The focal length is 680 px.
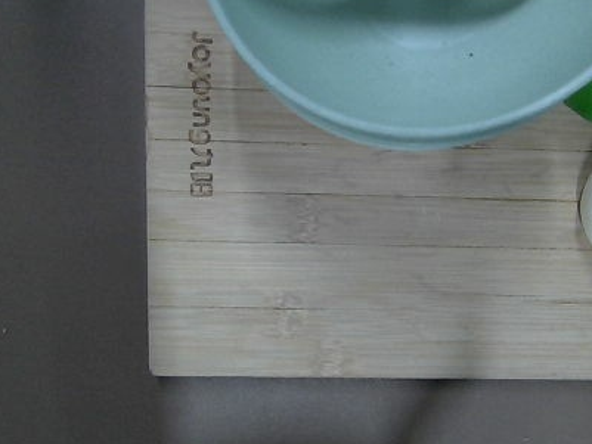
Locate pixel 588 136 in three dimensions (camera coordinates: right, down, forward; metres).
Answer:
(0.130, -0.038, 0.300)

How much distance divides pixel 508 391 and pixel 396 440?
0.060 meters

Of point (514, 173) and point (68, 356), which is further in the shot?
point (68, 356)

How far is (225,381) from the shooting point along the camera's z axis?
12.96 inches

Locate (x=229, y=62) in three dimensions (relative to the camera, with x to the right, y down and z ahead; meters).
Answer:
(-0.028, -0.068, 0.294)

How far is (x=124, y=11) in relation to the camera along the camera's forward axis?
0.987 feet

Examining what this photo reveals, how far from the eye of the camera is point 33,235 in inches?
12.48

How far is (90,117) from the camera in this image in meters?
0.308

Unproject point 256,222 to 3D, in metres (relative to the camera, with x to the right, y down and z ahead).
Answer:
(-0.018, 0.000, 0.305)

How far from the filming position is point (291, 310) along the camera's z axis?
0.311m

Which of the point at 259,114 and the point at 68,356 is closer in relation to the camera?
the point at 259,114

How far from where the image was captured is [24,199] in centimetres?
31.4

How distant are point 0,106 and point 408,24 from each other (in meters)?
0.185

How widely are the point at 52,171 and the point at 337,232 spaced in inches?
5.17

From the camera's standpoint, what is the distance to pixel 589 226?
0.959ft

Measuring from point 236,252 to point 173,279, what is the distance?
0.031m

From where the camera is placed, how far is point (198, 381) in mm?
329

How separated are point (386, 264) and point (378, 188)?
0.116ft

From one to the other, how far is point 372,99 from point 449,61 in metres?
0.035

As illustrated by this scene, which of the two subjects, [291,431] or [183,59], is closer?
[183,59]

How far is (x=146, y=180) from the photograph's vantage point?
303 millimetres
